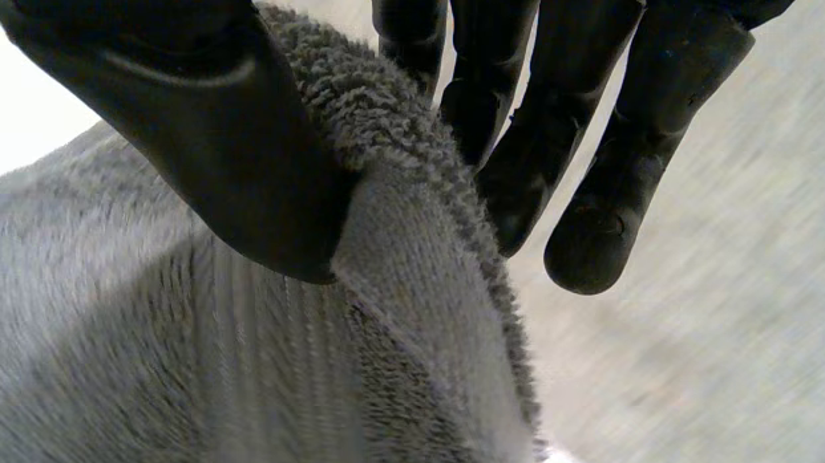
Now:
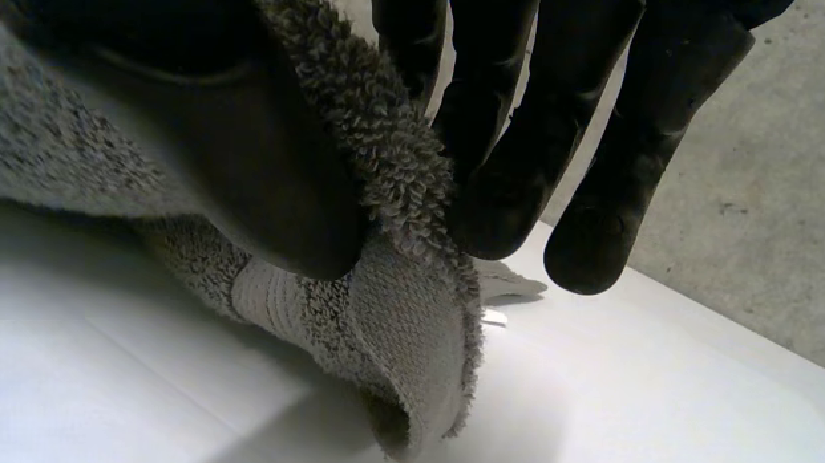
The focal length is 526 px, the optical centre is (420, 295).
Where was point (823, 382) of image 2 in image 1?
out of view
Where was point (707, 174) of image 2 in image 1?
[630, 361]
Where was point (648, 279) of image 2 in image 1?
[561, 453]
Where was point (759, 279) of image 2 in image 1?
out of view
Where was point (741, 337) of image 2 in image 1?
out of view
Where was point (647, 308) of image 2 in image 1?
out of view
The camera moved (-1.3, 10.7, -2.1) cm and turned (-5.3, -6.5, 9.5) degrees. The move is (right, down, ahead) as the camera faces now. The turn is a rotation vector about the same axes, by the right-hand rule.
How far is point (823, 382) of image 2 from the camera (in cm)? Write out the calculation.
Same point in image 1: out of view, so can't triangulate
Depth ≈ 50.0 cm
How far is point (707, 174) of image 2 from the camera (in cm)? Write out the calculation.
Same point in image 1: (630, 361)
Lens distortion: small
With the camera's turn undone = (630, 361) rotated by (5.3, 6.5, -9.5) degrees = (706, 272)
Parallax in y = 272 - 174 = 98 px
Pixels from centre = 272 - 295 = -23 px
Depth = (focal length · move down - pixels from centre · move ahead) / parallax = (526 · 10.7 - (-23) · (-2.1)) / 98 = (5628.2 - 48.3) / 98 = 5579.9 / 98 = 56.9 cm
